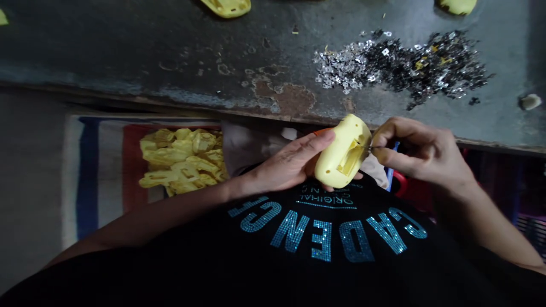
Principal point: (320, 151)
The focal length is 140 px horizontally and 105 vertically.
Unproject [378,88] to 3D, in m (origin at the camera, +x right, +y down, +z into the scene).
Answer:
(0.098, -0.142, 0.232)

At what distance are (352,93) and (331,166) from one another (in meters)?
0.176

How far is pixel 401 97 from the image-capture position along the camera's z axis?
0.778 ft

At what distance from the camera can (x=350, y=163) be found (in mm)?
165

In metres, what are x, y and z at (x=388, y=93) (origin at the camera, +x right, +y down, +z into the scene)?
(0.116, -0.131, 0.234)

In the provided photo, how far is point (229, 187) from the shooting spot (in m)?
0.160

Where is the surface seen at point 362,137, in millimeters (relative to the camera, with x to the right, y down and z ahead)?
(53, -24, 172)

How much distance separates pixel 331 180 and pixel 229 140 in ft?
1.063

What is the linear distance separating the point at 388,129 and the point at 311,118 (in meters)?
0.117

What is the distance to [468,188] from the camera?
141mm

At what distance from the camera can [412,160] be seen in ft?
0.435

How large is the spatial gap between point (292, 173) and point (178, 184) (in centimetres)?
80.6

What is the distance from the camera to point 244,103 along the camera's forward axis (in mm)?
205

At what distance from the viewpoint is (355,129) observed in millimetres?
162

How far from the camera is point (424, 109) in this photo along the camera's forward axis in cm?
24.2

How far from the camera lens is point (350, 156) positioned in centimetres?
17.4

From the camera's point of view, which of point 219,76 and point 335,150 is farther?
point 219,76

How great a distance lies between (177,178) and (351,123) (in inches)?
31.42

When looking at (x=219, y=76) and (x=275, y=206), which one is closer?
(x=275, y=206)

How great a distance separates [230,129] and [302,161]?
0.313 m
